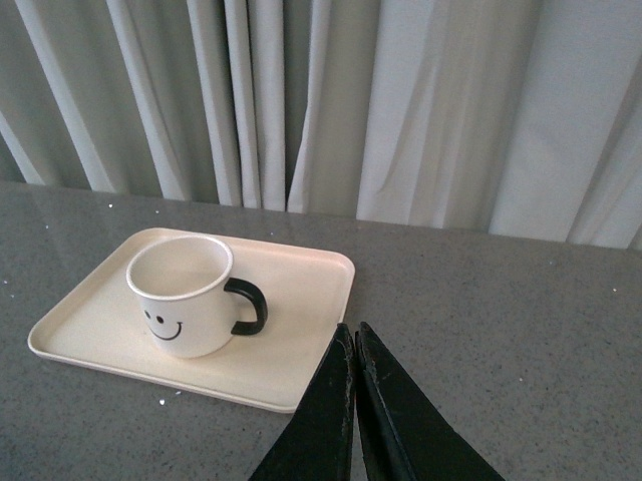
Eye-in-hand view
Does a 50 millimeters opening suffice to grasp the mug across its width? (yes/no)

No.

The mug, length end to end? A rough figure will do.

117 millimeters.

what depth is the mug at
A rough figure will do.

418 millimeters.

